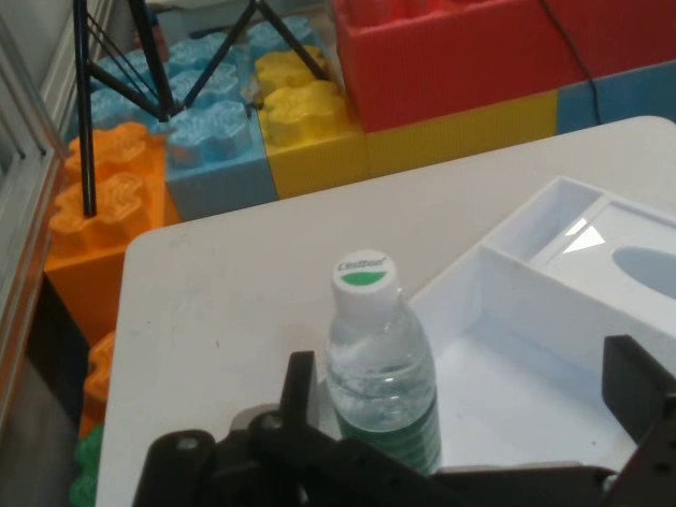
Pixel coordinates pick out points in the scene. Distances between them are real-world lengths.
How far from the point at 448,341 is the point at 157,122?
0.69 meters

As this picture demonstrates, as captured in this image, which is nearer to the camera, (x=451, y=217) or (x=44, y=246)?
(x=451, y=217)

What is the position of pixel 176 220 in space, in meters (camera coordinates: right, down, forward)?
(-0.229, -0.047, 0.926)

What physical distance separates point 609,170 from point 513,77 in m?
0.33

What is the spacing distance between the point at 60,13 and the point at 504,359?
1.27 m

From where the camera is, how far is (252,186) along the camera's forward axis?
3.106 feet

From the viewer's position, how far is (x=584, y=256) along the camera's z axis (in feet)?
1.47

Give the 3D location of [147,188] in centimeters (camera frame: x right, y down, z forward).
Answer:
(-25.0, -8.6, 86.1)

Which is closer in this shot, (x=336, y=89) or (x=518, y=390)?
(x=518, y=390)

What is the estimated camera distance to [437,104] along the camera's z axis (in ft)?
3.04

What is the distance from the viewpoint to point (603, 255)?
17.57 inches

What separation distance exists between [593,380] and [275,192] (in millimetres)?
601

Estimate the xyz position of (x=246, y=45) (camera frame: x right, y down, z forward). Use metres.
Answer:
(-0.167, -0.381, 1.195)

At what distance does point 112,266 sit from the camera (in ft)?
2.65

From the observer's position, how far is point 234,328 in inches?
21.47

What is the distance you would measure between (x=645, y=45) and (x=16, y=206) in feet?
2.90

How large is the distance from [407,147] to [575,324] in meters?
0.56

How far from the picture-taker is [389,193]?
0.66m

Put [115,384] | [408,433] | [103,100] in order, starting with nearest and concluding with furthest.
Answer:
[408,433] < [115,384] < [103,100]

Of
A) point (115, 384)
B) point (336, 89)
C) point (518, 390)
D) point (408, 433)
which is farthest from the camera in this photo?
point (336, 89)

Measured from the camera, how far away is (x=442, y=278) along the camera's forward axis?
448 millimetres

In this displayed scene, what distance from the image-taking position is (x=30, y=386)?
87.3 centimetres

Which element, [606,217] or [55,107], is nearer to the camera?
[606,217]
